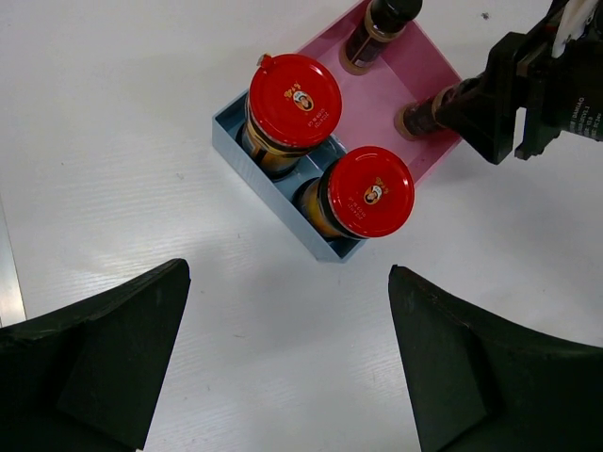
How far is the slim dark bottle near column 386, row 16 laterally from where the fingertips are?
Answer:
7.8 cm right
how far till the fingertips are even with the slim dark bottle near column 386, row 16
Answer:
26.7 cm
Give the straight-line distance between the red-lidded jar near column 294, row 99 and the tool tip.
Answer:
14.6 cm
